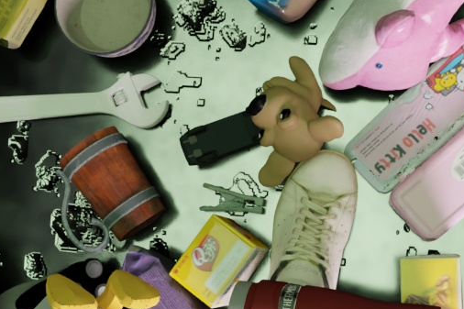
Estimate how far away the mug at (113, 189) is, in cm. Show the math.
Endpoints: (72, 147), (127, 238)
True span ≈ 12.2 cm
Span in pixels = sqrt((127 - 72)^2 + (238 - 147)^2) = 106 px
Focal length ≈ 840 px
Distance = focal length * true span / span in pixels = 840 * 12.2 / 106 = 96.7 cm
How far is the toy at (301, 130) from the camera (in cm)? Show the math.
Endpoints: (259, 182), (338, 119)
True span ≈ 11.0 cm
Span in pixels = sqrt((338 - 259)^2 + (182 - 119)^2) = 101 px
Distance = focal length * true span / span in pixels = 840 * 11.0 / 101 = 91.5 cm
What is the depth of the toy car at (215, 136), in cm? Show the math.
Endpoints: (184, 157), (258, 127)
True span ≈ 9.1 cm
Span in pixels = sqrt((258 - 184)^2 + (157 - 127)^2) = 80 px
Distance = focal length * true span / span in pixels = 840 * 9.1 / 80 = 95.5 cm
